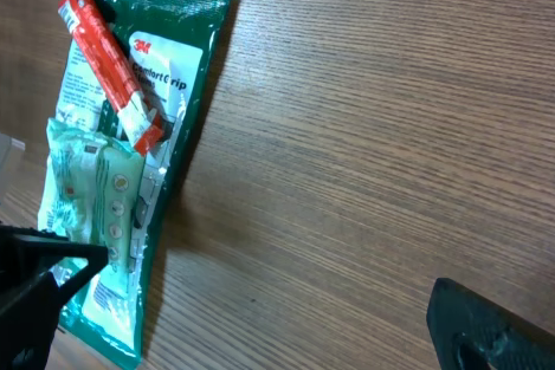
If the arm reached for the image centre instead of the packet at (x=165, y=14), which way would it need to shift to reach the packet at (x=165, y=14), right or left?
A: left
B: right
A

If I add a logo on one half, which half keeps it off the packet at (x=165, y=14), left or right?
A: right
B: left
A

